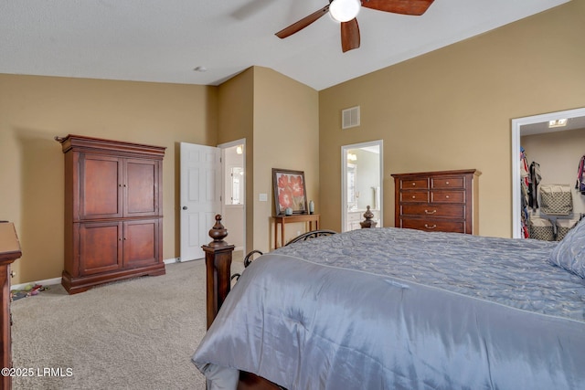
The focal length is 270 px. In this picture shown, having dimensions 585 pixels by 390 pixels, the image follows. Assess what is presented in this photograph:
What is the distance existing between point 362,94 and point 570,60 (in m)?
2.61

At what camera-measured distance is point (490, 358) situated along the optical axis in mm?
643

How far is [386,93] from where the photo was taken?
4543mm

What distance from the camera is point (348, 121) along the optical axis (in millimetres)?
5023

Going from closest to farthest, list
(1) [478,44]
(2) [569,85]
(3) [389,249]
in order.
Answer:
(3) [389,249]
(2) [569,85]
(1) [478,44]

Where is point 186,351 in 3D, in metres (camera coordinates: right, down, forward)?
(-0.78, 1.15, 2.00)

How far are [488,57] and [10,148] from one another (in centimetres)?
615

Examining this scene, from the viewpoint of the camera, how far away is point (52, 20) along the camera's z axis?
2.51m

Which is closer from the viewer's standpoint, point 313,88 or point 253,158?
point 253,158

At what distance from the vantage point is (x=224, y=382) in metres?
1.19

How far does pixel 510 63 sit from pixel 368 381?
14.0 feet

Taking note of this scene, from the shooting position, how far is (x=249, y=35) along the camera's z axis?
3.32 m

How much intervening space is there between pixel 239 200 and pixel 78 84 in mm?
3494

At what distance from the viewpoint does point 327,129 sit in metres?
5.38

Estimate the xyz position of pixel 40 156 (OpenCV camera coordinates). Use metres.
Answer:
(-3.23, -0.49, 3.48)

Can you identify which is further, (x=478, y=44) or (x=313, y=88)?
(x=313, y=88)

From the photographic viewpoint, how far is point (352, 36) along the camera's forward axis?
8.89 ft

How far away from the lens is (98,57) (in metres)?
3.29

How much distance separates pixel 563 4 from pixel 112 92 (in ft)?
19.3

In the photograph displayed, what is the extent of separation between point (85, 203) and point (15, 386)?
83.6 inches

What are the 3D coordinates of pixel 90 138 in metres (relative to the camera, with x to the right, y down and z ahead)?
(-2.44, -0.69, 3.28)

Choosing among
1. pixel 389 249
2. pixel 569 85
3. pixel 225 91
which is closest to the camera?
pixel 389 249

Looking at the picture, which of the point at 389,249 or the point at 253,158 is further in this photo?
the point at 253,158
